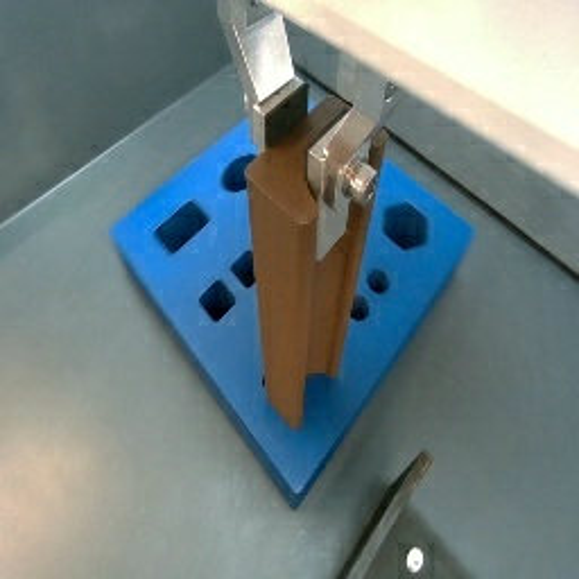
If I'm looking through this camera, how far away is pixel [385, 539]? Use meters.
Answer: 0.251 meters
How far is pixel [505, 197] from me, looking through this camera? Use meters.
Answer: 0.366 meters
Please identify which of pixel [299, 55] and pixel [342, 157] is nearest the camera.
Answer: Pixel [342, 157]
